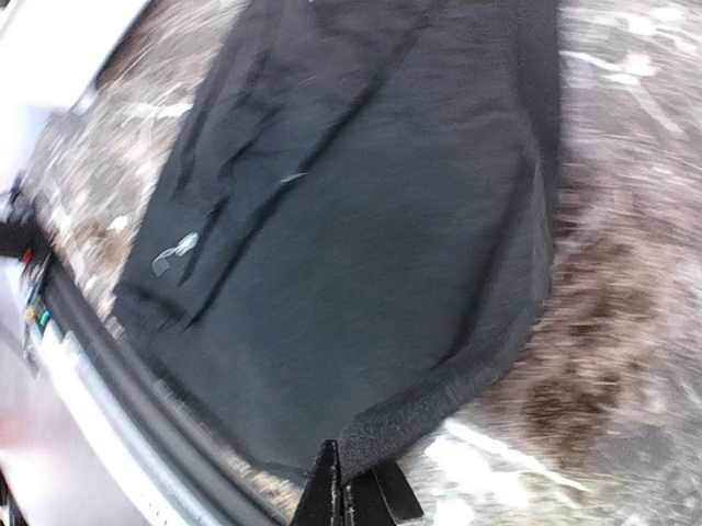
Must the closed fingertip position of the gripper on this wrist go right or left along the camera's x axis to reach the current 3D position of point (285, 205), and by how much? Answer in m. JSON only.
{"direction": "left", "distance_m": 0.034}

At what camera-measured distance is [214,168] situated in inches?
9.80

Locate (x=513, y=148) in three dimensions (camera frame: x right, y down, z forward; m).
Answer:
(0.090, -0.060, 0.175)

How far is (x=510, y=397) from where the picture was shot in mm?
164

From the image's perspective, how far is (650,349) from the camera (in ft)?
0.450

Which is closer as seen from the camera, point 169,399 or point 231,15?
point 169,399

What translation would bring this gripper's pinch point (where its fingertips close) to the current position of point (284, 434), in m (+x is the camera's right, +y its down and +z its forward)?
(-0.033, 0.047, 0.108)

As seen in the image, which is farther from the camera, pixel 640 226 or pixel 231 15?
pixel 231 15

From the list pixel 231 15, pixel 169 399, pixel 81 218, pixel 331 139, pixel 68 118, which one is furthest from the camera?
pixel 68 118

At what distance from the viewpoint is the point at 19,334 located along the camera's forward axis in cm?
39.4

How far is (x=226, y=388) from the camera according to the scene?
0.737 feet

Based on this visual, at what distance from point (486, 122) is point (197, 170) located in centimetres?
19.7

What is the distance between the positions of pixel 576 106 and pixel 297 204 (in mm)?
172

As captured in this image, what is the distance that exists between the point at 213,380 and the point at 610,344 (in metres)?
0.233

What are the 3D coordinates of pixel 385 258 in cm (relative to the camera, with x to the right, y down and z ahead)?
(2.3, -0.3, 19.5)

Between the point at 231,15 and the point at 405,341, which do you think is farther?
the point at 231,15

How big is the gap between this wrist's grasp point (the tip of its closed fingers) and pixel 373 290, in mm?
109

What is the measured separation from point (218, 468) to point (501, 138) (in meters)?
0.274

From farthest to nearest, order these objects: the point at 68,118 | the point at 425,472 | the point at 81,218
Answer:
the point at 68,118 > the point at 81,218 > the point at 425,472

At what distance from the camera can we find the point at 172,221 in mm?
258

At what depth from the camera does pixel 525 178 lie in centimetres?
17.0

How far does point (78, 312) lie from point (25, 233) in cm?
18.7

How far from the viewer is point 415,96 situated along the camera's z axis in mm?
200

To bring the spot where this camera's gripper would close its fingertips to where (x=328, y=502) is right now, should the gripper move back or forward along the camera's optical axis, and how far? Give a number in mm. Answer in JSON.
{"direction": "back", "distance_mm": 29}

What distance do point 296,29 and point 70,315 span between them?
14.03 inches

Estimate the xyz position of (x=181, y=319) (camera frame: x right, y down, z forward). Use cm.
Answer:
(-11.2, 3.9, 24.6)

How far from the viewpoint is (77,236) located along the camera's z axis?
1.122ft
